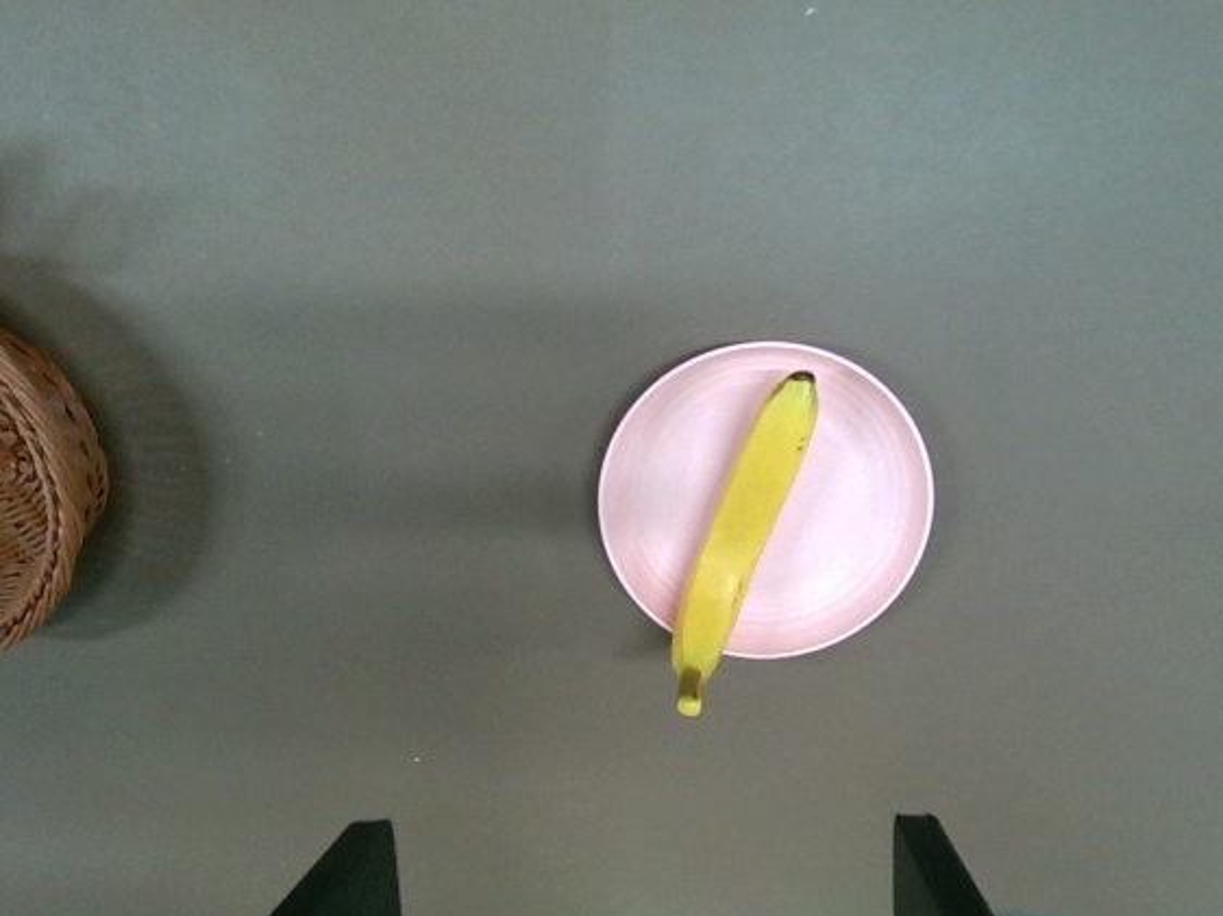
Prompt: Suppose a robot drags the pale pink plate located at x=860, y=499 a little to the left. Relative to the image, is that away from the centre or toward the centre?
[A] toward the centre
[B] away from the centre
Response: [A]

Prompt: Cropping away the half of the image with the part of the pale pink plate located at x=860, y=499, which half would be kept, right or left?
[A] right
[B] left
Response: [B]

